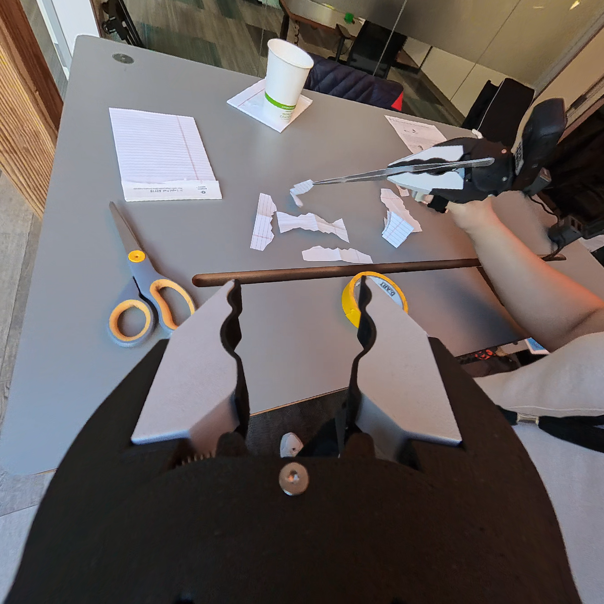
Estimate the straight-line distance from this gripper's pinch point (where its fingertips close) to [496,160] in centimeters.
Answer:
37.3

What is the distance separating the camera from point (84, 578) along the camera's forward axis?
0.128 feet

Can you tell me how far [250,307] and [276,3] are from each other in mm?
6096

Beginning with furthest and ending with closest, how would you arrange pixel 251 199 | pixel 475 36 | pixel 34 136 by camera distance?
1. pixel 475 36
2. pixel 34 136
3. pixel 251 199

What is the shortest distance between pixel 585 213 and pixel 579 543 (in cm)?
356.7

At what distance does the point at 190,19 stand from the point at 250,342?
179.47 inches

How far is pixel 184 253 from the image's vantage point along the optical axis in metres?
0.33

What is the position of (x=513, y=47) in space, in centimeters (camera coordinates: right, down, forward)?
(180.2, -216.7, 216.2)

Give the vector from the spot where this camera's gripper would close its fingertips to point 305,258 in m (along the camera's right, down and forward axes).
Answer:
(0.006, -0.053, 0.239)

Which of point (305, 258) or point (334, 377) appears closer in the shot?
point (334, 377)

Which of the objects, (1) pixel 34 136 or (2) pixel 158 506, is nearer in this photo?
(2) pixel 158 506

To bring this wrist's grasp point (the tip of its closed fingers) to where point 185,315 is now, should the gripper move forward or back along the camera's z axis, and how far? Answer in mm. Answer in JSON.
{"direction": "forward", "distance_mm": 139}

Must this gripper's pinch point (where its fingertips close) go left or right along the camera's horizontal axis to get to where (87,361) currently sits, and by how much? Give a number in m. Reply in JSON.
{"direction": "left", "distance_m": 0.204}

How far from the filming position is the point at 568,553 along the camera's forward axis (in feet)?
0.52

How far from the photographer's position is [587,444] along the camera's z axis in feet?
0.59

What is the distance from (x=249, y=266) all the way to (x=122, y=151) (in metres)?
0.26

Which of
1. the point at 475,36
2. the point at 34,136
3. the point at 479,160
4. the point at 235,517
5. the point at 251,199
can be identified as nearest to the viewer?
the point at 235,517

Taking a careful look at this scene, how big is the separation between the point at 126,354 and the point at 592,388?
1.312ft

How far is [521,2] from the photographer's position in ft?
6.22

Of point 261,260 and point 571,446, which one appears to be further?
point 261,260

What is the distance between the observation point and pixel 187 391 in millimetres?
72

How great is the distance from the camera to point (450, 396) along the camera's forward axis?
0.07m

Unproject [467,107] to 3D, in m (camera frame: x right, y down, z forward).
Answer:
(2.426, -2.850, 3.712)

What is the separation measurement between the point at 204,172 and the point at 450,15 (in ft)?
8.79

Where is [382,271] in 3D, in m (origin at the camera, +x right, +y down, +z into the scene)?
(0.141, -0.053, 0.444)

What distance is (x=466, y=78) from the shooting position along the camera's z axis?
229.7 cm

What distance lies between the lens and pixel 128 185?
1.144 feet
